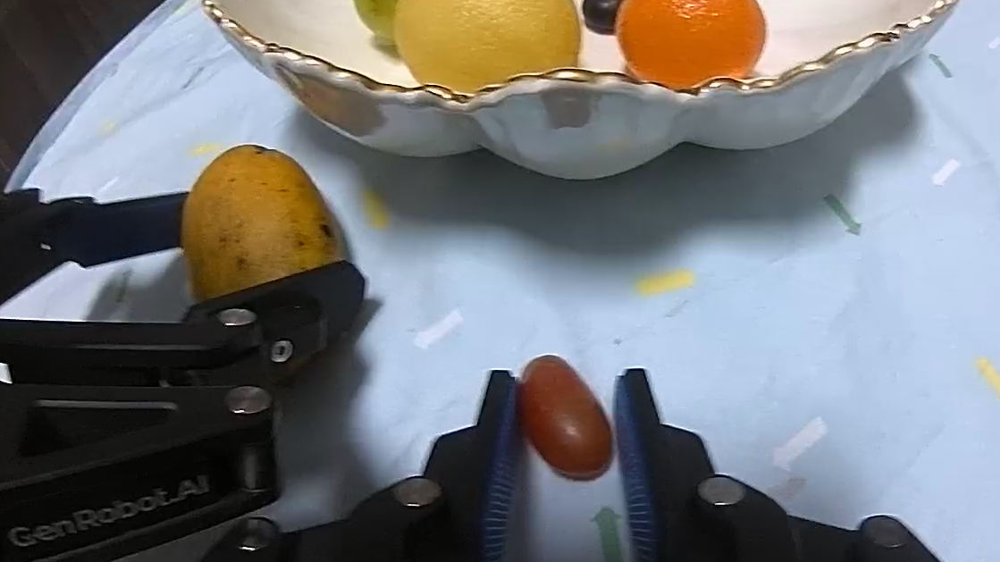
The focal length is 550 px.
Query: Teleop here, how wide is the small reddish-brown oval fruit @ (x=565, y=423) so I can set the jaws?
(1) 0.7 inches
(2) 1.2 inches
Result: (1)
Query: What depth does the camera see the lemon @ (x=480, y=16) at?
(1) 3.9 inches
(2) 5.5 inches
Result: (2)
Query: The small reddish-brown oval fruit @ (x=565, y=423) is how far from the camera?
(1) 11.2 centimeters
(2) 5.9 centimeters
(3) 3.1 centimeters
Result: (1)
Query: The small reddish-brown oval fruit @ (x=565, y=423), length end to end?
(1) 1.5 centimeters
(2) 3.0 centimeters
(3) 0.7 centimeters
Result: (2)
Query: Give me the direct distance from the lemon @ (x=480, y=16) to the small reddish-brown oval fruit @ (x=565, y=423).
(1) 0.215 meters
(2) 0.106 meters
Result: (2)
